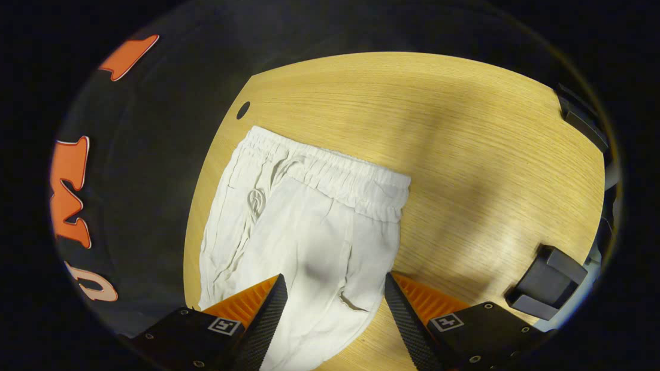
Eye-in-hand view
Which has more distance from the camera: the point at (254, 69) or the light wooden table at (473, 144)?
the point at (254, 69)

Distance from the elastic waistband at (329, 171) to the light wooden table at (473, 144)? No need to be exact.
14 cm

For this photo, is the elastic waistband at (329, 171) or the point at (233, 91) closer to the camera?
the elastic waistband at (329, 171)

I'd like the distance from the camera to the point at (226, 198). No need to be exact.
30 cm

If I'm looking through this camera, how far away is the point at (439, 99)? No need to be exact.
15 cm

